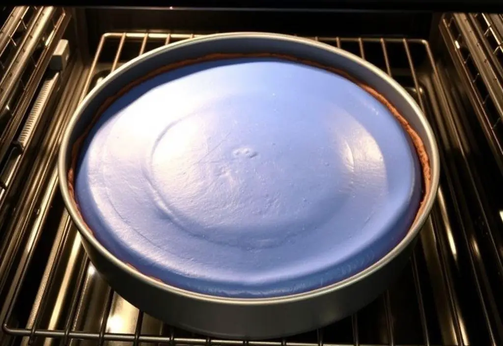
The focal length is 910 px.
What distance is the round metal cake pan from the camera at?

68.1 cm

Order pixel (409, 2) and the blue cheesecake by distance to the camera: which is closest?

pixel (409, 2)

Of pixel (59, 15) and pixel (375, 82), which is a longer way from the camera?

pixel (59, 15)

